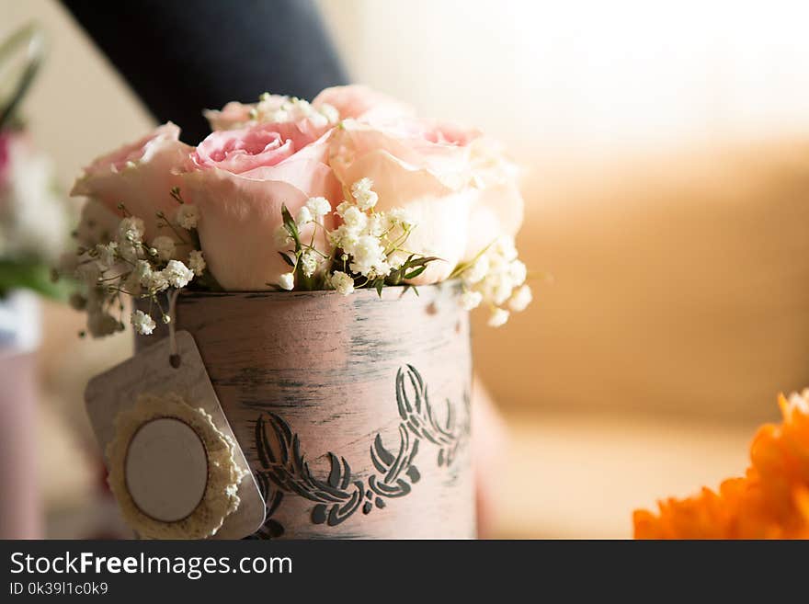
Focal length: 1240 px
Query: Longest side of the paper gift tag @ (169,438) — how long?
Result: Estimated 7.4 cm.
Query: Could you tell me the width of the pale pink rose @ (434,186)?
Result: My estimate is 7.3 cm.
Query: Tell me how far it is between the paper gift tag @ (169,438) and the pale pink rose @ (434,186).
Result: Looks like 13.3 cm.
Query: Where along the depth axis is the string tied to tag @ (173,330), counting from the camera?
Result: 44.9 cm or so.
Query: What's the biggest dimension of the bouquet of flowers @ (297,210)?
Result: Looks like 15.7 cm.
